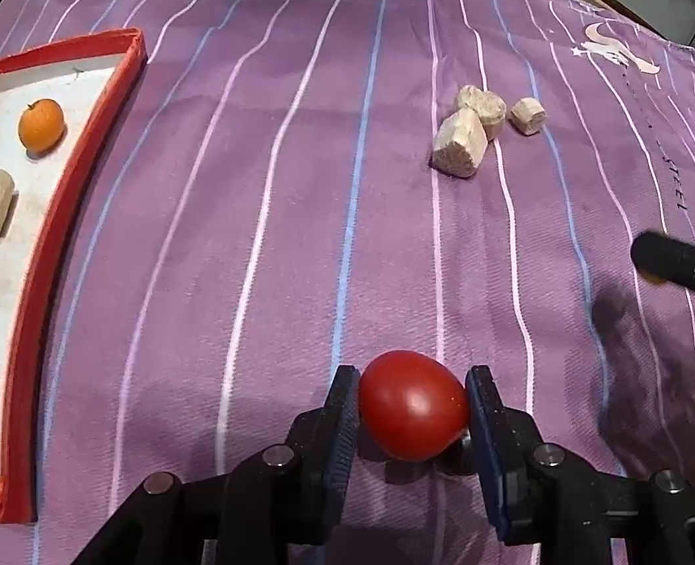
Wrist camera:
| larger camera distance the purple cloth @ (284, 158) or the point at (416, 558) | The purple cloth @ (284, 158). |
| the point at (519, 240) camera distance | 197 mm. |
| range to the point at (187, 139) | 208 mm. |
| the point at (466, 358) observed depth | 165 mm. |
